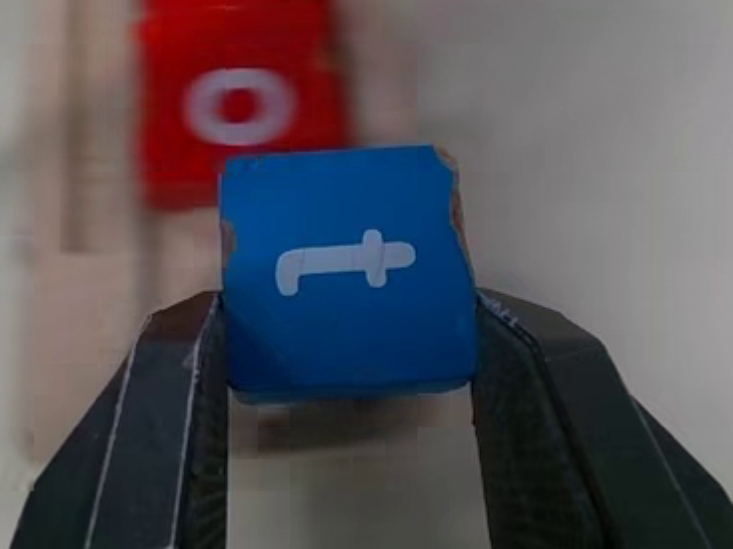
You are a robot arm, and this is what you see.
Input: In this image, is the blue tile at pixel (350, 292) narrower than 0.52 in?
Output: no
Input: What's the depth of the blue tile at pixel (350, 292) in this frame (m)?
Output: Its depth is about 0.093 m.
